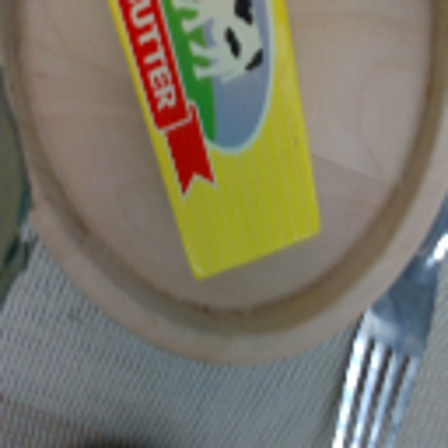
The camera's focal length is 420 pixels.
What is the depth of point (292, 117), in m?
0.09
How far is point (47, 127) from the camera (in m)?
0.12
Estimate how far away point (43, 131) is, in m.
0.12
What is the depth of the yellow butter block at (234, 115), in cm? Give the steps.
Actual span ≈ 3.2 cm
Endpoints: (155, 140), (299, 95)
Span in pixels = √((299 − 155)² + (140 − 95)²) = 151 px
Depth = focal length × actual span / span in pixels = 420 × 3.2 / 151 = 8.9 cm
